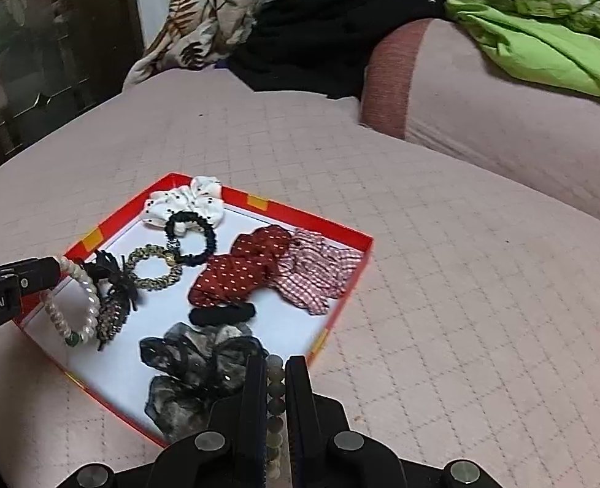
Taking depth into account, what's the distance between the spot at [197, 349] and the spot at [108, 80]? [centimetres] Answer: 116.7 cm
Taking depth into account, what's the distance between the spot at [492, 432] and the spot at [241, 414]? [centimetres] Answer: I get 26.0 cm.
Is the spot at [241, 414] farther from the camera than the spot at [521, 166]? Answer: No
